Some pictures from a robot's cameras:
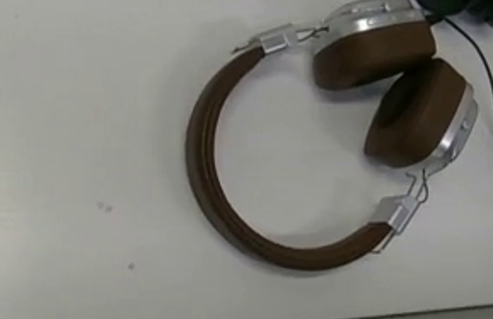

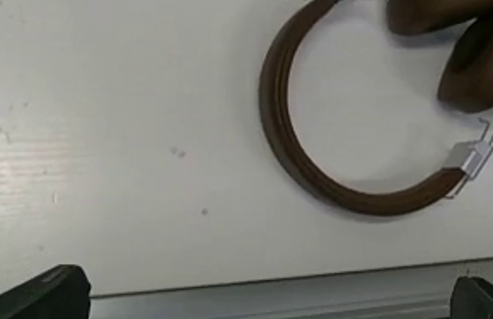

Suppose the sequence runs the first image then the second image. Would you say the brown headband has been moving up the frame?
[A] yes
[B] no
[A] yes
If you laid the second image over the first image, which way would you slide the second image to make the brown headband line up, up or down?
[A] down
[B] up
[A] down
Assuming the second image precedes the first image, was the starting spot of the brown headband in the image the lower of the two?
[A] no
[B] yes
[A] no
